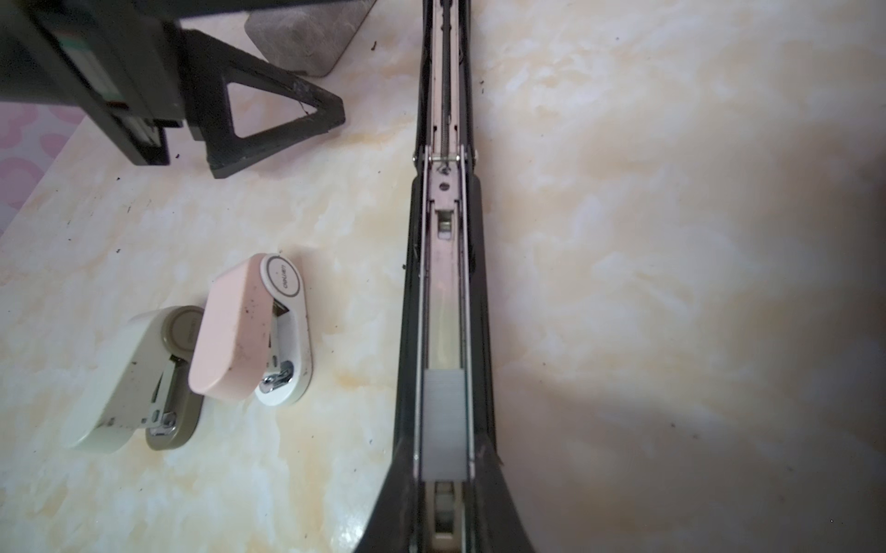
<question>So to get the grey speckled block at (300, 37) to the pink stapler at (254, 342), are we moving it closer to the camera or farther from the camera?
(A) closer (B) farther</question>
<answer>(A) closer</answer>
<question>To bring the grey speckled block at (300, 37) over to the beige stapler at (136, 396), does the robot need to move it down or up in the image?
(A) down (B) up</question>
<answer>(A) down</answer>
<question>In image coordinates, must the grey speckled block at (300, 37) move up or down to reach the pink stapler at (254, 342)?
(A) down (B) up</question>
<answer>(A) down</answer>
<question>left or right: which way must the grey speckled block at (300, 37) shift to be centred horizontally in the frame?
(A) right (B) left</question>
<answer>(A) right</answer>
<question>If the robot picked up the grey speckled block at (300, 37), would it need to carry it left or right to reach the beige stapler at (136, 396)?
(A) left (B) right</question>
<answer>(A) left</answer>
